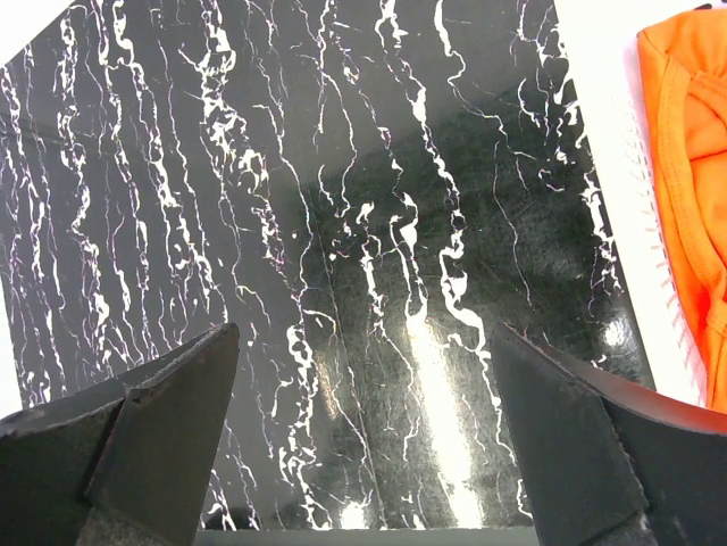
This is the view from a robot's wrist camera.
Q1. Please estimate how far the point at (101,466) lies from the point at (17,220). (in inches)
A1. 31 inches

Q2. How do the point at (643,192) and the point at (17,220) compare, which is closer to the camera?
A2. the point at (643,192)

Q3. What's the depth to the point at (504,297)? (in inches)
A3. 14 inches

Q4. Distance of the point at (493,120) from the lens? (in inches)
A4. 14 inches

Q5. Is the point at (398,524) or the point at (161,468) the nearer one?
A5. the point at (161,468)

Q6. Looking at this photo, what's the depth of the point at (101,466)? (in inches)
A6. 3 inches

